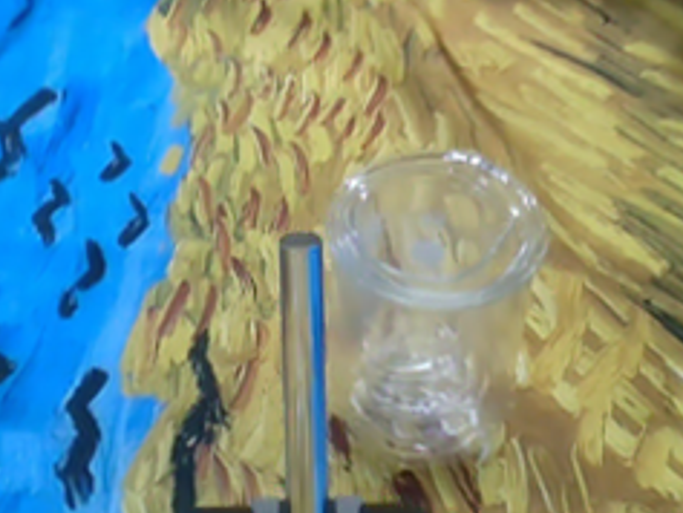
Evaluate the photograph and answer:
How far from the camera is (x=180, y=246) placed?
2.067 ft

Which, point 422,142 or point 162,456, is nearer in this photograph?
point 162,456

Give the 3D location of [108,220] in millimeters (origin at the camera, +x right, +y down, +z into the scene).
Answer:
(-115, -18, 640)

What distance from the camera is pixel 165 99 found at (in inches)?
27.58

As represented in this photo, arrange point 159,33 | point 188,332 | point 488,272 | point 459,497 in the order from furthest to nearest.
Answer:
1. point 159,33
2. point 188,332
3. point 459,497
4. point 488,272

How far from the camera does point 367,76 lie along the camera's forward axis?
717 mm

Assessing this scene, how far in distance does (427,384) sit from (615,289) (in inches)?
5.66

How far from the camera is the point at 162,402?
568mm

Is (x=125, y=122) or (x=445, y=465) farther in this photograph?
(x=125, y=122)

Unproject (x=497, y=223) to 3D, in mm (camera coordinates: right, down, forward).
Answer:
(60, -13, 502)

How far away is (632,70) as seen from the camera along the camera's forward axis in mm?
730

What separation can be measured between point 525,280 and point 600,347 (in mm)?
131

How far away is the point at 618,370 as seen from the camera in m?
0.587

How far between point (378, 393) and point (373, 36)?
0.887 feet

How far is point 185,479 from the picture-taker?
1.777ft

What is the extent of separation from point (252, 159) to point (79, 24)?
0.150 meters

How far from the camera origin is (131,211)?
0.644 meters

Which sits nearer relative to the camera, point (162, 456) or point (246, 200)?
point (162, 456)

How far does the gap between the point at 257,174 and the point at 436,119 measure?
10.4 cm

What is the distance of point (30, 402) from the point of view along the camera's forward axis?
56.5 cm

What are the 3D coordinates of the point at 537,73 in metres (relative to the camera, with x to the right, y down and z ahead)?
(0.110, -0.103, 0.726)

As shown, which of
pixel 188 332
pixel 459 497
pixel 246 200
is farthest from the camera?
pixel 246 200

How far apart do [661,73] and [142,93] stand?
29.0 centimetres
